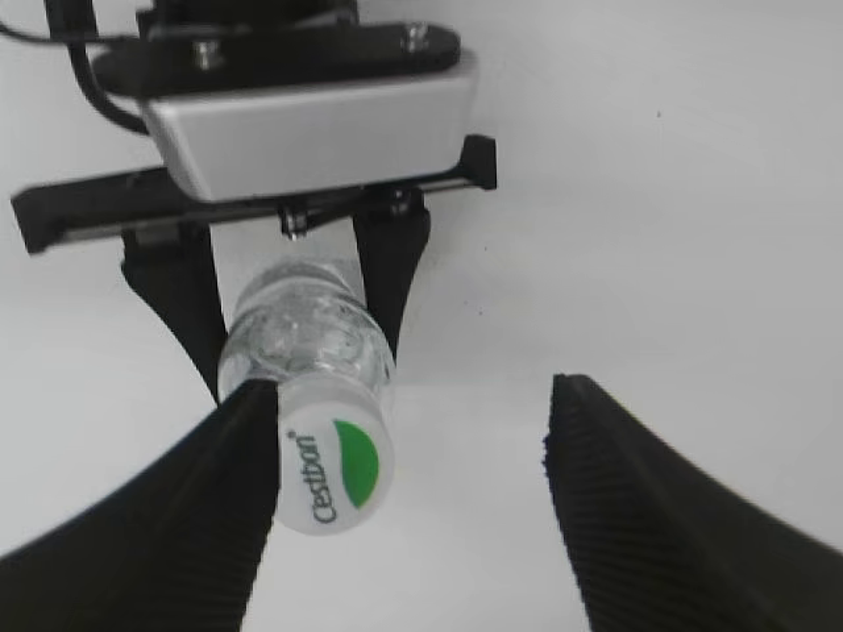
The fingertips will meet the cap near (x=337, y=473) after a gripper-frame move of 18 millimeters to the left, 22 millimeters down and 14 millimeters forward.
